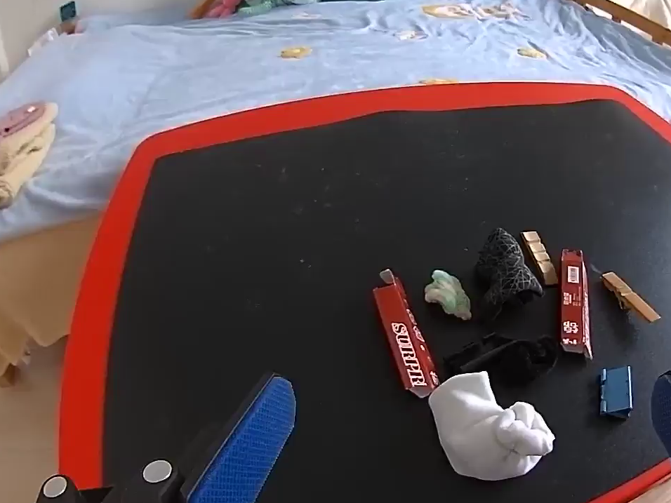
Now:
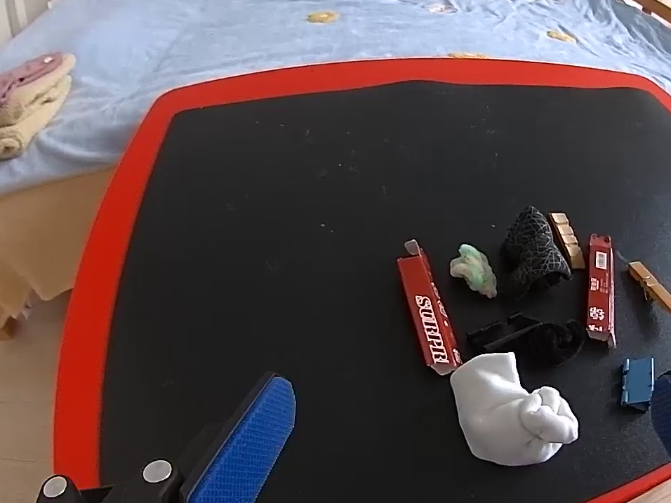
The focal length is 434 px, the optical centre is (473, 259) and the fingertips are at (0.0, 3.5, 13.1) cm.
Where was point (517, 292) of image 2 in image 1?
[490, 312]
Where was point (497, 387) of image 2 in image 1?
[473, 406]
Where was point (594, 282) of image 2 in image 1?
[567, 296]
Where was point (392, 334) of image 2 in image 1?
[370, 361]
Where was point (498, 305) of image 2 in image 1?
[474, 326]
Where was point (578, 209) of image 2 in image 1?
[551, 225]
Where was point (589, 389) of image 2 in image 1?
[567, 401]
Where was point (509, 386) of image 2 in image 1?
[485, 403]
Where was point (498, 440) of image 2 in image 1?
[477, 456]
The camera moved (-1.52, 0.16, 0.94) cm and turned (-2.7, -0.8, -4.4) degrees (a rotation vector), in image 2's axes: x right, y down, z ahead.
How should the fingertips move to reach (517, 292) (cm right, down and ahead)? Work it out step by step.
Match in image 1: (490, 312)
Lens distortion: small
Without the rotation = (490, 312) rotated by (2.7, 0.8, 4.4) degrees = (493, 293)
Shift in x = 493 - 517 = -24 px
Pixels from centre = 493 - 473 = 20 px
Depth = (focal length · move right - pixels from centre · move ahead) / shift = (434 · (-1.52) - 20 · 0.94) / (-24) = (-659.68 - 18.8) / (-24) = -678.48 / (-24) = 28.3 cm
Right of the camera = (x - centre x) · depth / focal length = (517 - 473) · 28.3 / 434 = 2.9 cm
Down from the camera = (y - centre y) · depth / focal length = (292 - 259) · 28.3 / 434 = 2.2 cm
Offset = (right, down, depth) - fingertips = (2.9, 2.2, 28.3) - (0.0, 3.5, 13.1) = (2.9, -1.3, 15.2) cm
Between the fingers? no
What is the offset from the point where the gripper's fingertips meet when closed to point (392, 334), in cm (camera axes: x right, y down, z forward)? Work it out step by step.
Match in image 1: (370, 361)
Lens distortion: too large to triangulate
Depth ≈ 25.7 cm
Right of the camera ≈ -4.9 cm
Down from the camera ≈ 4.6 cm
Offset = (right, down, depth) - fingertips = (-4.9, 4.6, 25.7) - (0.0, 3.5, 13.1) = (-4.9, 1.1, 12.6) cm
Between the fingers? no
